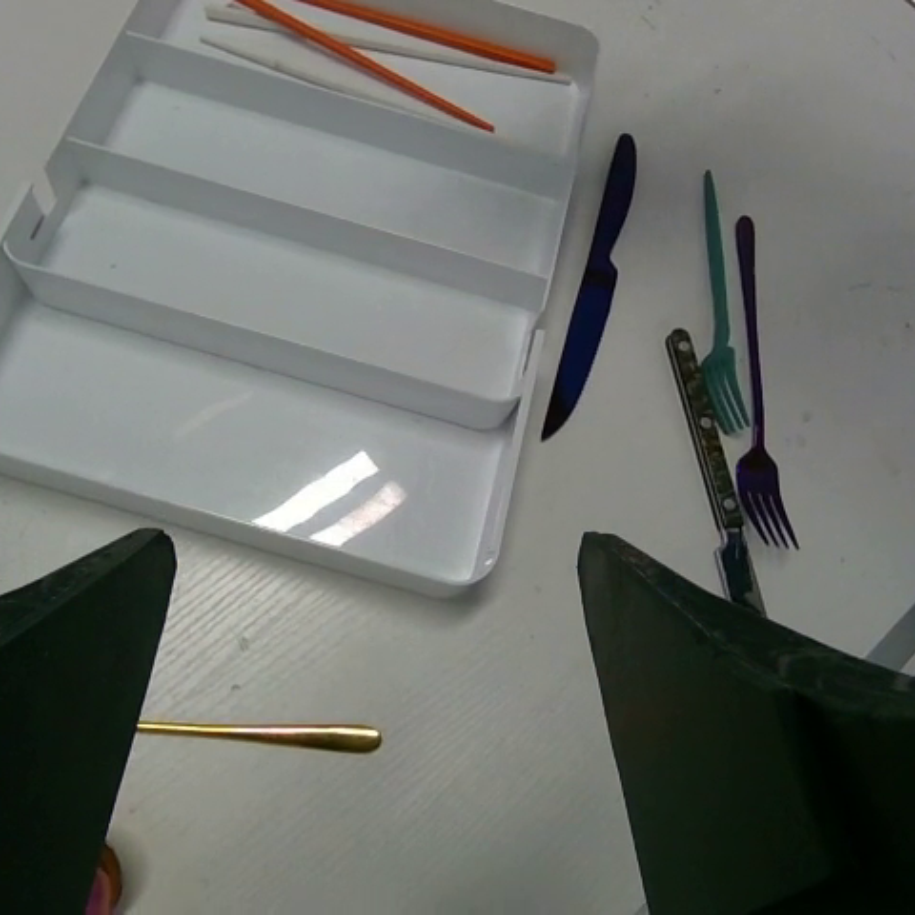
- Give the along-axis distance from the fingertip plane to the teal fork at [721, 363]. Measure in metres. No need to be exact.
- I'd say 0.23 m.
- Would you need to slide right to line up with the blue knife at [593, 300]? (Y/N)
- Y
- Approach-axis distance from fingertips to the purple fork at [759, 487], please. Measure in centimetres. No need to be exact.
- The purple fork at [759, 487]: 16 cm.
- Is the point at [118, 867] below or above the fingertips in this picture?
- In the picture, the point at [118, 867] is below the fingertips.
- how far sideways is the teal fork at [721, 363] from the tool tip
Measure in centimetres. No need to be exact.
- 19 cm to the right, more or less.
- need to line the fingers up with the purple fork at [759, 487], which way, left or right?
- Right!
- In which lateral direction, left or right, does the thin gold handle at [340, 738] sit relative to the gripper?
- It's left for the thin gold handle at [340, 738].
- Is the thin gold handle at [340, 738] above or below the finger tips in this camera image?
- In the camera image, the thin gold handle at [340, 738] is below the finger tips.
